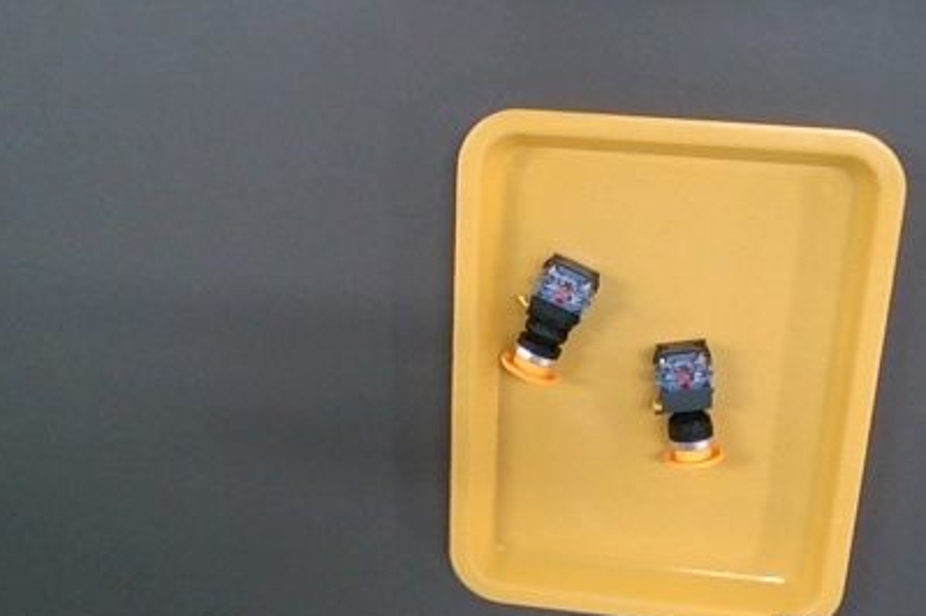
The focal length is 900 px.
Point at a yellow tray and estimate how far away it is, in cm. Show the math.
Pixel: (741, 237)
Endpoints: (453, 358), (874, 385)
Size in pixels = √((874 - 453)² + (385 - 358)²) = 422 px
Real size ≈ 26.5 cm
Distance = focal length × real size / size in pixels = 900 × 26.5 / 422 = 56.5 cm
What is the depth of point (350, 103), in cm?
57.7
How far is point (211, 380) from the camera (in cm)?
64.2
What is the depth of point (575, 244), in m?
0.579
